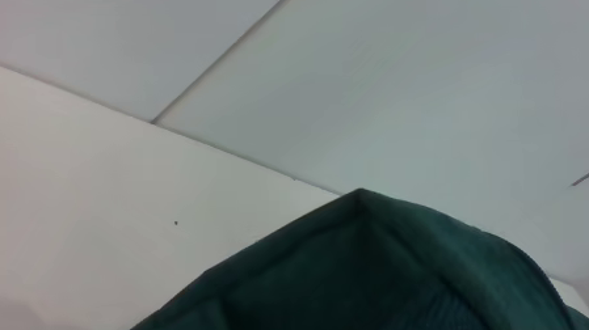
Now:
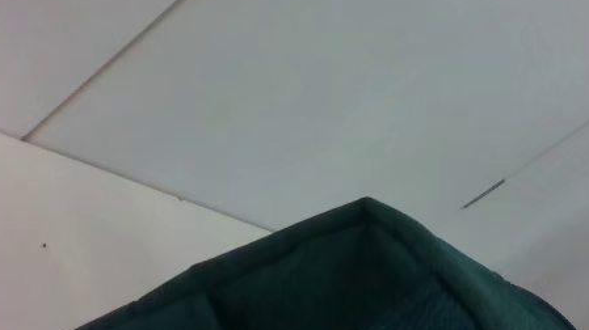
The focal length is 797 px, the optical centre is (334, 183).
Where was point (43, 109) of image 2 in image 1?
[170, 94]
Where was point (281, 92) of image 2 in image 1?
[393, 71]
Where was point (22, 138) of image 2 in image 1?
[152, 121]
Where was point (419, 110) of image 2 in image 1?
[530, 86]
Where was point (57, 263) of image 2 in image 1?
[187, 240]
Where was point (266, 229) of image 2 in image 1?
hidden
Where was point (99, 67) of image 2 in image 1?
[221, 52]
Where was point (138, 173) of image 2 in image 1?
[255, 154]
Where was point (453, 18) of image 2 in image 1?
out of view
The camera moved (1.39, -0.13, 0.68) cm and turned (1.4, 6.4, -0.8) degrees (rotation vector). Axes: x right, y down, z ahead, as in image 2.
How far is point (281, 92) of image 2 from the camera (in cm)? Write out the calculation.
In image 1: (393, 71)
Lens distortion: small
Without the rotation = (393, 71) rotated by (-1.4, -6.4, 0.8) degrees = (305, 91)
Shift in x = 305 - 281 = 24 px
Pixels from centre = 305 - 334 = -29 px
Depth = (focal length * move right - pixels from centre * move ahead) / shift = (797 * 1.39 - (-29) * 0.68) / 24 = (1107.83 - (-19.72)) / 24 = 1127.55 / 24 = 47.0 cm
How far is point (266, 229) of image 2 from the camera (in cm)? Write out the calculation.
In image 1: hidden, so can't triangulate
Estimated depth ≈ 61.1 cm
